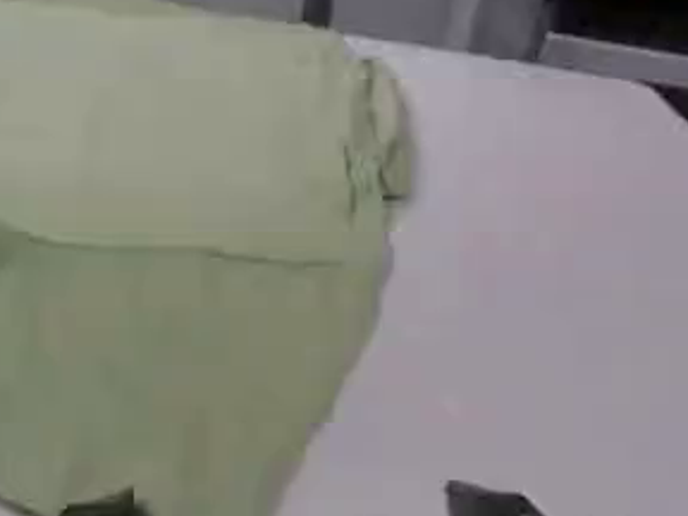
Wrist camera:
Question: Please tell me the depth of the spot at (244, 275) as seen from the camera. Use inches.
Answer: Somewhere near 13.5 in.

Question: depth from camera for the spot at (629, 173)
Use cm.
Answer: Somewhere near 53.7 cm.

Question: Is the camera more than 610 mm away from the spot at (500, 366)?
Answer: no

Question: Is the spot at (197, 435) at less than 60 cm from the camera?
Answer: yes

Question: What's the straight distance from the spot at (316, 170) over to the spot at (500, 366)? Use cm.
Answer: roughly 17.8 cm

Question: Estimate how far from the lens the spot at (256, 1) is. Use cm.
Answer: Depth: 174.1 cm.

